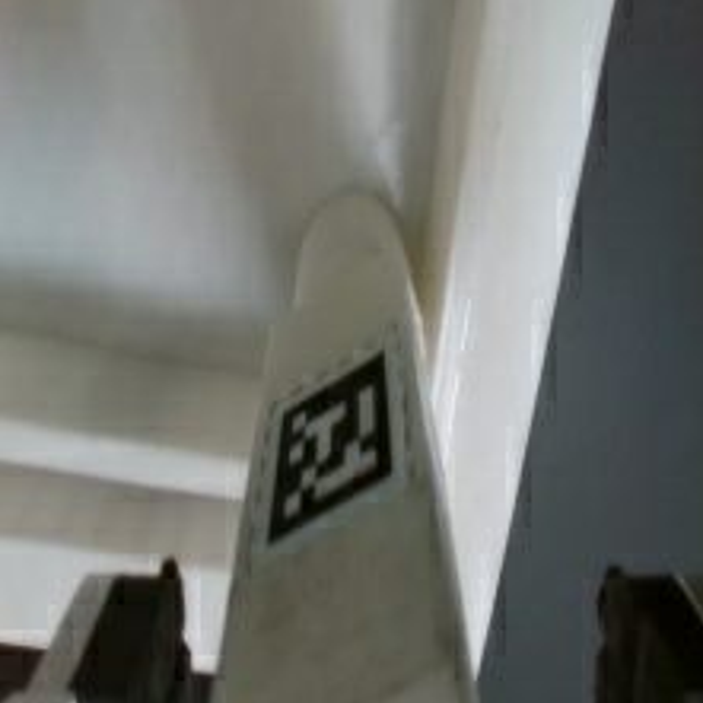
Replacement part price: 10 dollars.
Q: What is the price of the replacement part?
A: 10 dollars
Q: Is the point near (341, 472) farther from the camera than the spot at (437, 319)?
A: no
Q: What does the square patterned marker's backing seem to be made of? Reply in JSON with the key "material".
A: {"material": "paper or a sticker-like sheet"}
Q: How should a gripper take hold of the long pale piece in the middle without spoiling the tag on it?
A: Grip its sides, avoiding the tag.
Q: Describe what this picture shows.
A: A close-up, slightly blurry view of a long pale piece with a rounded end and a black-and-white square marker on it, set against white surfaces, with dark gripper fingers at the lower corners.
